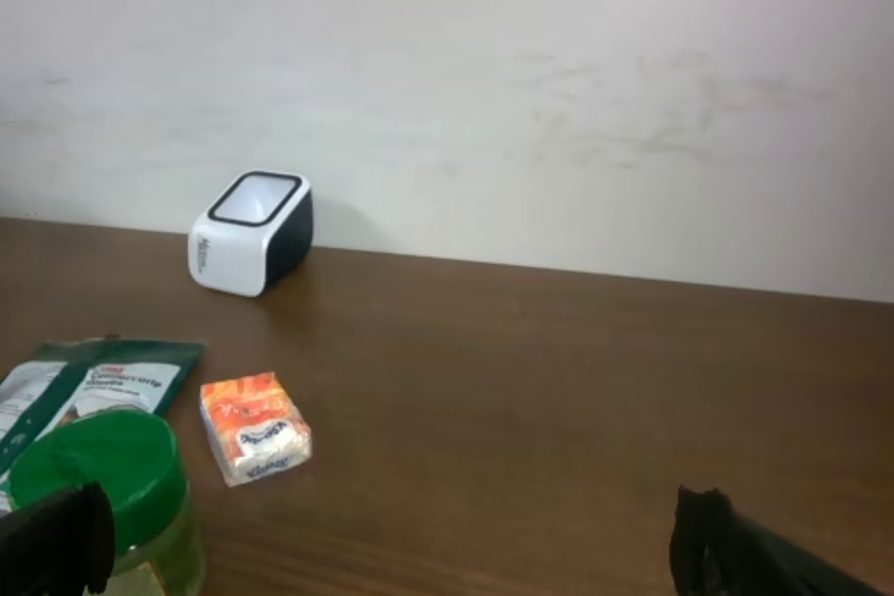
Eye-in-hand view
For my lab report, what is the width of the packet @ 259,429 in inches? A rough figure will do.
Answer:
2 in
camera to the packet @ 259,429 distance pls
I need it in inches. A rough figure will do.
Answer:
13 in
